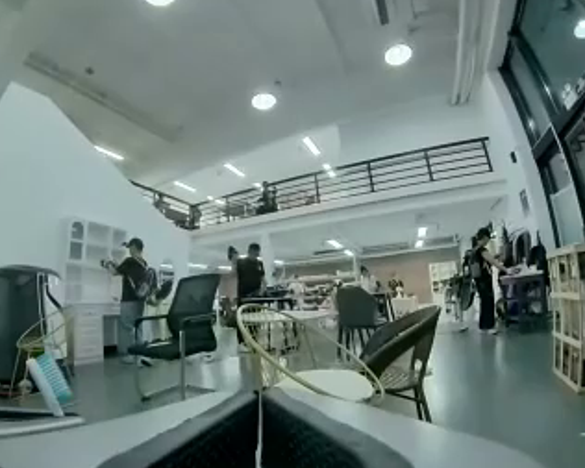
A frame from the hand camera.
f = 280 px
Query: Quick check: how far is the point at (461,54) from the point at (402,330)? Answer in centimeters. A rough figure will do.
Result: 518 cm.
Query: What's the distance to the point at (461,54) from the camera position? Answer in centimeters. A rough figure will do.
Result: 414 cm.
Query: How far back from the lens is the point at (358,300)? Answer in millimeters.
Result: 2559 mm.
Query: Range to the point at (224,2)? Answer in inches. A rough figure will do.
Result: 148 in.
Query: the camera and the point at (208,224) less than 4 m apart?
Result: No.
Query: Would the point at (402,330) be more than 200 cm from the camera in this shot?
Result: No.
